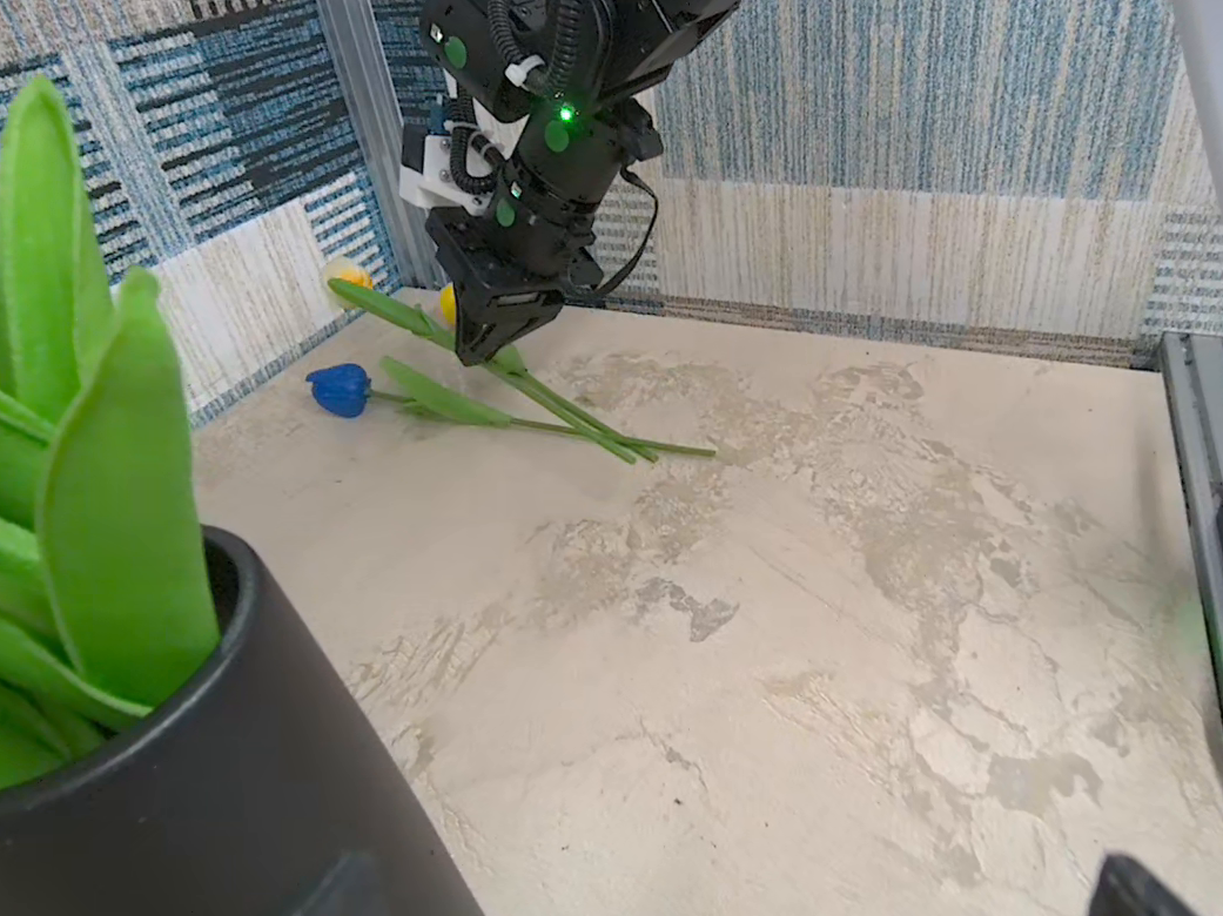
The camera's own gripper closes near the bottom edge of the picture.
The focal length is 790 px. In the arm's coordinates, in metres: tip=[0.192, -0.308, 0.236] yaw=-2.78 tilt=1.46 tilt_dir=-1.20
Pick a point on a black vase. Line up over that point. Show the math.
Black vase: at (192, 867)
Where the gripper would land: below the image
Offset right in the image ~ -0.102 m
Offset up in the image ~ 0.033 m
Image right, in the arm's axes = (cos(yaw), sin(yaw)) = (cos(-2.78), sin(-2.78)) = (-0.935, -0.354)
Image up, in the arm's axes = (-sin(yaw), cos(yaw)) = (0.354, -0.935)
Move = offset right * image right + offset up * image up = -0.102 * (-0.935, -0.354) + 0.033 * (0.354, -0.935) = (0.107, 0.005) m
Goal = tip + move = (0.192, -0.308) + (0.107, 0.005) = (0.299, -0.303) m
Distance to move = sqrt(0.107**2 + 0.005**2) = 0.107 m
Lined up before the move (within 0.02 m)? 0.107 >= 0.02, so no
